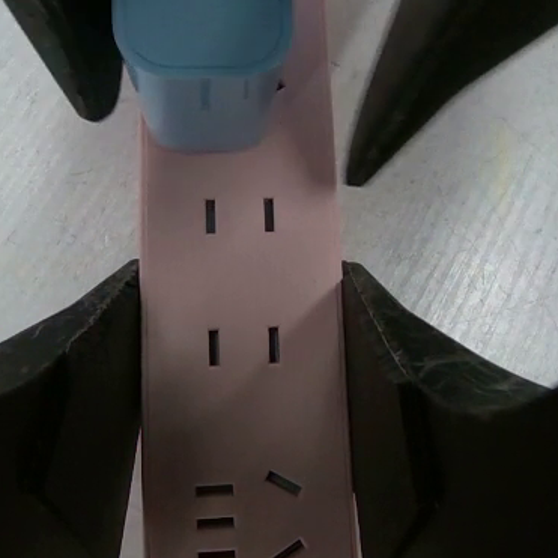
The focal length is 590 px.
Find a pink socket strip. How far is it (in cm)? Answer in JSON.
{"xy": [244, 400], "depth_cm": 12.0}
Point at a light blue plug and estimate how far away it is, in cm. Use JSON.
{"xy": [205, 39], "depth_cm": 9.2}
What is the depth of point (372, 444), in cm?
9.4
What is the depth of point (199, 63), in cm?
9.1
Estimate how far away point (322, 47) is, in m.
0.137
